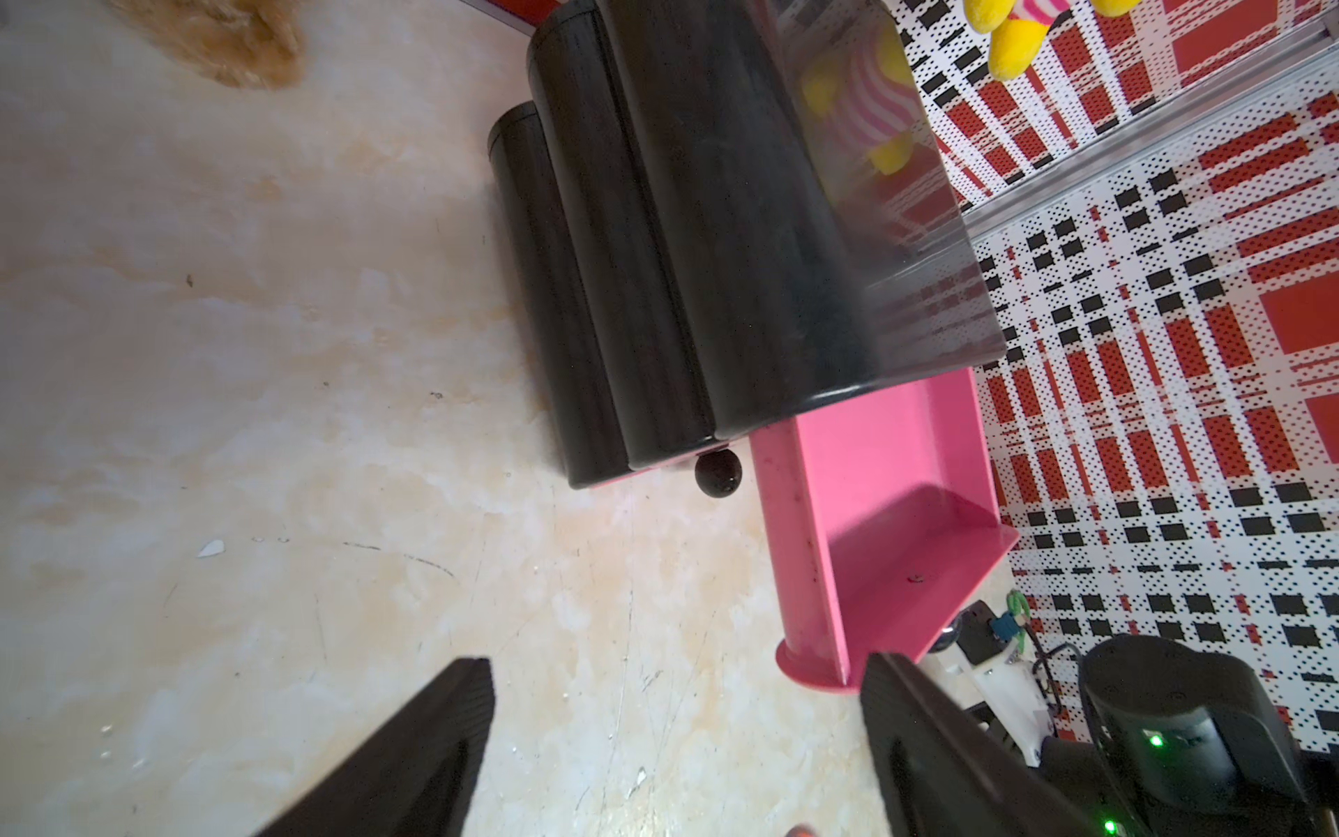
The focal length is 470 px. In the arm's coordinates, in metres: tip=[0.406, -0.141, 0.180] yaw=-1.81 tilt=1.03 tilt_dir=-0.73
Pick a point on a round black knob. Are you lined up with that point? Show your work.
Round black knob: at (718, 469)
Going straight down, the gripper lands at: (454, 647)
Error right in the picture: about 0.134 m
Error up in the picture: about 0.093 m
Picture right, in the arm's axes = (cos(yaw), sin(yaw)) = (cos(-1.81), sin(-1.81)) = (-0.237, -0.972)
Picture up, in the arm's axes = (-sin(yaw), cos(yaw)) = (0.972, -0.237)
Move = error right * picture right + error up * picture up = 0.134 * (-0.237, -0.972) + 0.093 * (0.972, -0.237) = (0.059, -0.152) m
Goal = tip + move = (0.406, -0.141) + (0.059, -0.152) = (0.465, -0.293) m
Length of the move = sqrt(0.059^2 + (-0.152)^2) = 0.163 m
Lined up (within 0.02 m)? 0.163 >= 0.02, so no
